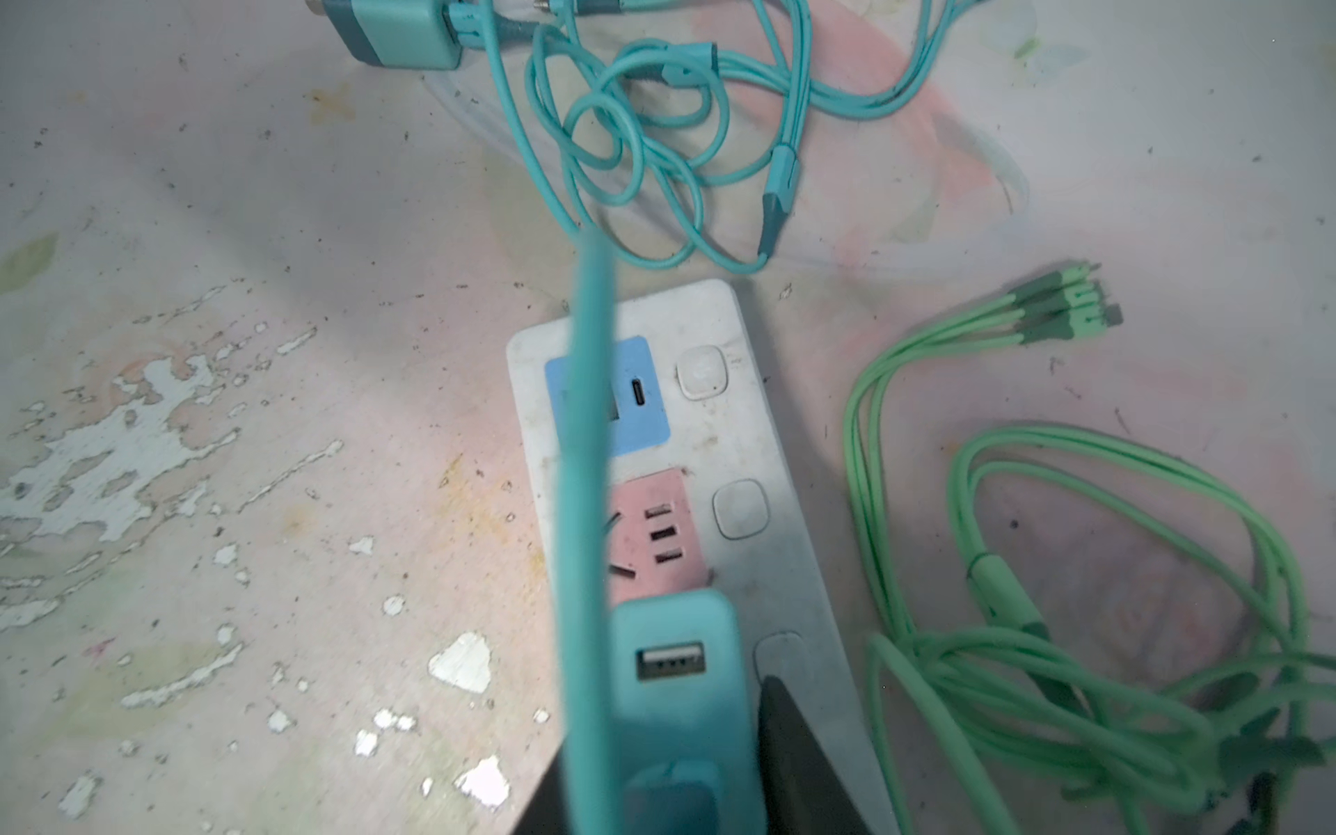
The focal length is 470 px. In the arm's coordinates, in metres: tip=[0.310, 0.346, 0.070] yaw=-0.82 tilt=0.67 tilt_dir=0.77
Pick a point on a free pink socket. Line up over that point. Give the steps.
Free pink socket: at (656, 561)
Where the gripper would land: (674, 706)
Offset right in the picture ≈ -0.005 m
Offset up in the picture ≈ 0.025 m
Picture right, in the arm's axes = (cos(yaw), sin(yaw)) = (cos(-0.82), sin(-0.82)) = (0.682, -0.731)
Picture up, in the arm's axes = (-sin(yaw), cos(yaw)) = (0.731, 0.682)
Move = offset right · picture right + offset up · picture up = -0.005 · (0.682, -0.731) + 0.025 · (0.731, 0.682) = (0.015, 0.021) m
Target = tip + move = (0.310, 0.346) + (0.015, 0.021) = (0.325, 0.367) m
Distance to move = √(0.015² + 0.021²) = 0.026 m
Lined up to begin with (within 0.02 m)? 0.026 ≥ 0.02, so no
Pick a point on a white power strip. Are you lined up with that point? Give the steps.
White power strip: at (721, 444)
Where the gripper would land: (674, 706)
Offset right in the picture ≈ 0.014 m
Offset up in the picture ≈ 0.058 m
Picture right, in the arm's axes = (cos(yaw), sin(yaw)) = (cos(-0.82), sin(-0.82)) = (0.682, -0.731)
Picture up, in the arm's axes = (-sin(yaw), cos(yaw)) = (0.731, 0.682)
Move = offset right · picture right + offset up · picture up = 0.014 · (0.682, -0.731) + 0.058 · (0.731, 0.682) = (0.052, 0.029) m
Target = tip + move = (0.310, 0.346) + (0.052, 0.029) = (0.362, 0.375) m
Distance to move = √(0.052² + 0.029²) = 0.060 m
Lined up (within 0.02 m)? 0.060 ≥ 0.02, so no
